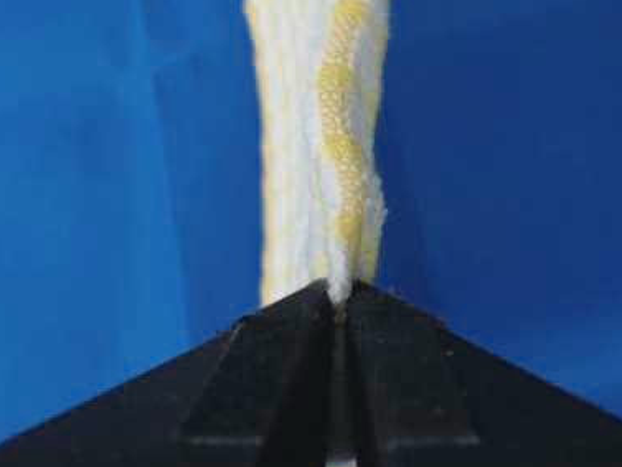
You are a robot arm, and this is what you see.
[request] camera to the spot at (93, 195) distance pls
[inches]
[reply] ~13.2 inches
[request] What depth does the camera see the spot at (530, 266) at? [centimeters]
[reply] ~29.8 centimeters
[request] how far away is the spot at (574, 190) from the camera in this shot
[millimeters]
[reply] ~302 millimeters
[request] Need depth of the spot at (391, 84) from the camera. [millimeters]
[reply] ~325 millimeters
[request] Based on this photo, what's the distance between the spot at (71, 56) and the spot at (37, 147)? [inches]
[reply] ~1.3 inches
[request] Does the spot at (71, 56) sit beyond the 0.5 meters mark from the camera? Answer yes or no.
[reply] No
